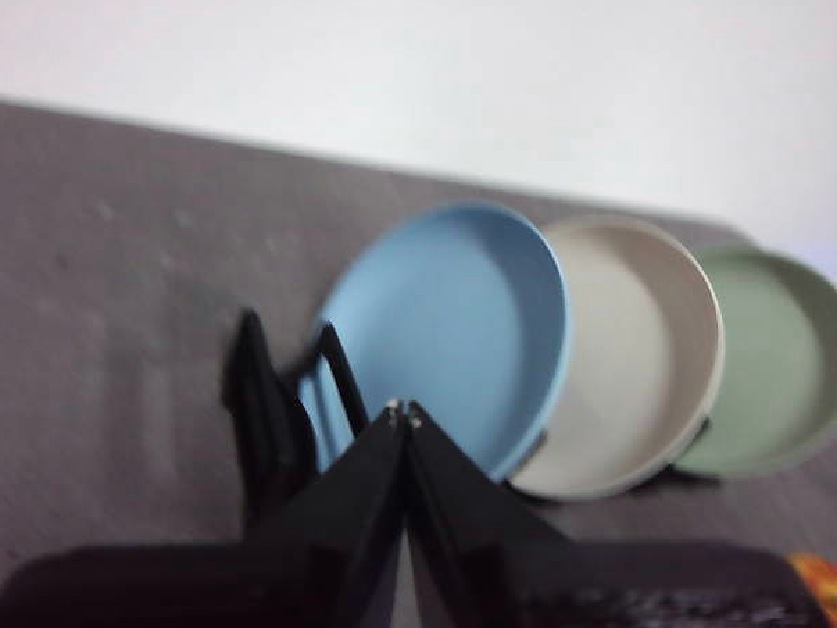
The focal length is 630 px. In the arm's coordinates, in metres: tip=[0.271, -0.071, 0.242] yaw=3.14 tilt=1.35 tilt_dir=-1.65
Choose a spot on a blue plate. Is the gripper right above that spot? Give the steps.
Blue plate: pixel (450, 314)
Where the gripper would land: below the picture
Gap right in the picture ≈ 0.075 m
Gap up in the picture ≈ 0.237 m
Picture right, in the arm's axes = (cos(yaw), sin(yaw)) = (cos(3.14), sin(3.14)) = (-1.000, 0.002)
Picture up, in the arm's axes = (-sin(yaw), cos(yaw)) = (-0.002, -1.000)
Move = gap right × picture right + gap up × picture up = 0.075 × (-1.000, 0.002) + 0.237 × (-0.002, -1.000) = (-0.075, -0.237) m
New position = tip + move = (0.271, -0.071) + (-0.075, -0.237) = (0.196, -0.308) m
Length of the move = √((-0.075)² + (-0.237)²) = 0.249 m
Lined up (within 0.02 m)? 0.249 ≥ 0.02, so no
